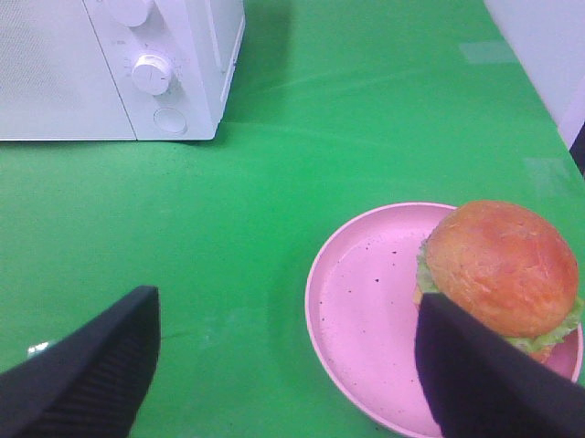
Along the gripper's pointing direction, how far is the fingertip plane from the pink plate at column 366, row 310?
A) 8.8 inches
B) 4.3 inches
A) 8.8 inches
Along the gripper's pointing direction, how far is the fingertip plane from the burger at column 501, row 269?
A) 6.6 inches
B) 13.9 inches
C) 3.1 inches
A) 6.6 inches
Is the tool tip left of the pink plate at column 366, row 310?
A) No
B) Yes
B) Yes
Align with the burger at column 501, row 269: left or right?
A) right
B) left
A) right
